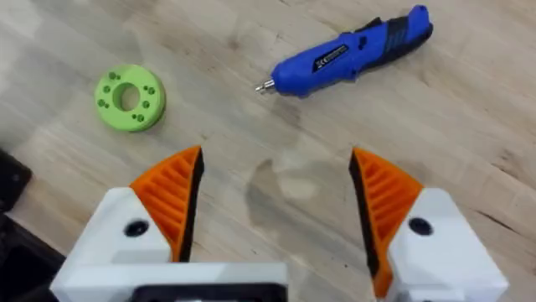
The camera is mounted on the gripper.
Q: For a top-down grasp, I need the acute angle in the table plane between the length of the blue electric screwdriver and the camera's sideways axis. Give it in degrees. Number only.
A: 24
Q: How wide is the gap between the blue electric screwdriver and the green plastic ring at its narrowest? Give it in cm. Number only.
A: 12.4
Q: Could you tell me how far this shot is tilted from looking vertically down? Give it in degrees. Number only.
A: 4
